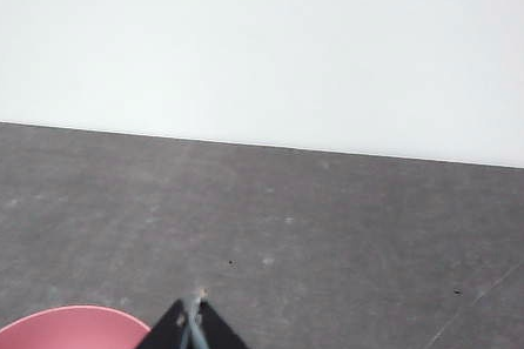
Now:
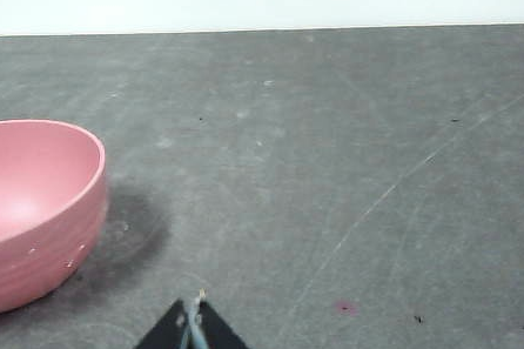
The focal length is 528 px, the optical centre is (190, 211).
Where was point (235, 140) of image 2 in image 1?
[264, 295]
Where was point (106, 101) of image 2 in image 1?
[142, 229]
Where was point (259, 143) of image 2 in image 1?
[285, 302]
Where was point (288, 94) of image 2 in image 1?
[308, 239]
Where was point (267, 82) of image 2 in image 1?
[288, 220]
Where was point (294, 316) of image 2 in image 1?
out of view
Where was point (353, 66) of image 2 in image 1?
[365, 208]
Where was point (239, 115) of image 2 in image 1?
[265, 262]
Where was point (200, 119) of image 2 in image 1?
[230, 262]
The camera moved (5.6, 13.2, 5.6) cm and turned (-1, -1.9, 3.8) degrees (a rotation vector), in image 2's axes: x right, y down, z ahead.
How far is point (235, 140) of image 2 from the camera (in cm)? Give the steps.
Match in image 1: (264, 295)
Lens distortion: small
Without the rotation = (264, 295) rotated by (1, 1.9, -3.8) degrees = (287, 280)
Disparity in y = 280 - 140 = 140 px
Pixels from centre = 280 - 211 = 69 px
Depth = (focal length * move down - pixels from centre * move ahead) / disparity = (528 * 13.2 - 69 * 5.6) / 140 = (6969.6 - 386.4) / 140 = 6583.2 / 140 = 47.0 cm
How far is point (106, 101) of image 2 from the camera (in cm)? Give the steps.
Match in image 1: (142, 229)
Lens distortion: small
Without the rotation = (142, 229) rotated by (1, 1.9, -3.8) degrees = (161, 222)
Disparity in y = 222 - 101 = 121 px
Pixels from centre = 222 - 211 = 11 px
Depth = (focal length * move down - pixels from centre * move ahead) / disparity = (528 * 13.2 - 11 * 5.6) / 121 = (6969.6 - 61.6) / 121 = 6908 / 121 = 57.1 cm
